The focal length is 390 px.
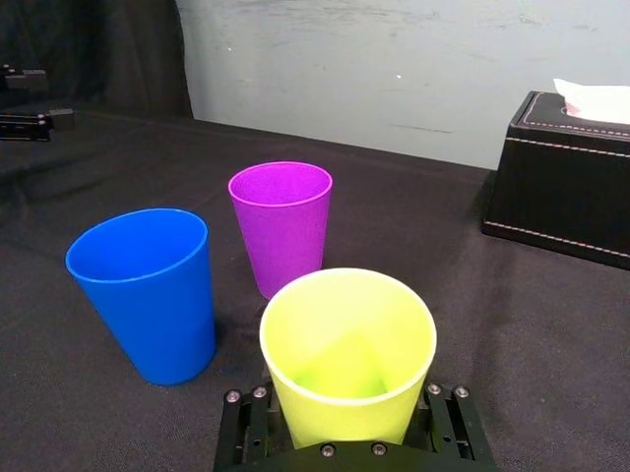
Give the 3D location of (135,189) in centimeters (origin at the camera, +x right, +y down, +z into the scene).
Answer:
(-20.1, -5.8, 42.2)

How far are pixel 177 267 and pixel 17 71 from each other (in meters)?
0.362

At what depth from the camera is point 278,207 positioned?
0.211 m

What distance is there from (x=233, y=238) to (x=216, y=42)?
711mm

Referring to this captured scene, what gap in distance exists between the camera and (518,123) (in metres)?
0.283

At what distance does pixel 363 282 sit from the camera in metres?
0.157

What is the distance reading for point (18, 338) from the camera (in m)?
0.241

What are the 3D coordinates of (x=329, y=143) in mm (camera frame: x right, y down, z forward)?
(14, -135, 527)

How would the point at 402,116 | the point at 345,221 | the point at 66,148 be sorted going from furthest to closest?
the point at 402,116
the point at 66,148
the point at 345,221

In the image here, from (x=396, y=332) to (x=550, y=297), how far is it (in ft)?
0.555

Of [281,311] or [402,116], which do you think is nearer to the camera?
[281,311]

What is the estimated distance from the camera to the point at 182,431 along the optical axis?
0.619 feet

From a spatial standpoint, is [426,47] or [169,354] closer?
[169,354]

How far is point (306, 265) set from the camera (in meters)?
0.247

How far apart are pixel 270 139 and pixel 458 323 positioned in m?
0.395

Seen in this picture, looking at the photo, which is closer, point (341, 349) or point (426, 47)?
point (341, 349)

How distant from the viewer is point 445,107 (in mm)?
683

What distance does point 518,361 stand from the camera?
0.221 metres

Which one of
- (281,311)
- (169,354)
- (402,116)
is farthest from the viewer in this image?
(402,116)

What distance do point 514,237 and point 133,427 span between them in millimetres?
301

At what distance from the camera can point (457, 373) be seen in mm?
215

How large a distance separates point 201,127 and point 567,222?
0.513 metres

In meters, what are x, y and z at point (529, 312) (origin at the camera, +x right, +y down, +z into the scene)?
(0.139, 0.046, 0.254)
